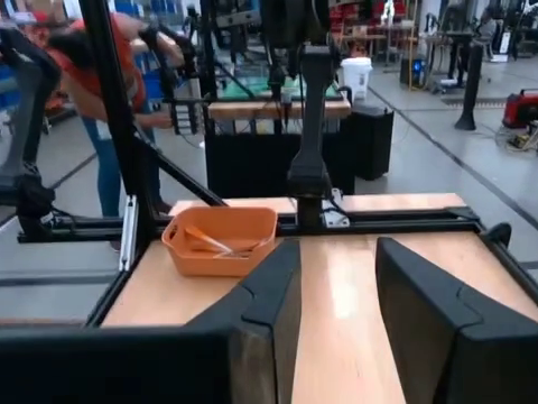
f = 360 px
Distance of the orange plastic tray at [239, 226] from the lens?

Approximately 768mm.

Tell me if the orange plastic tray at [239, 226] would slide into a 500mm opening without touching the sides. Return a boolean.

True

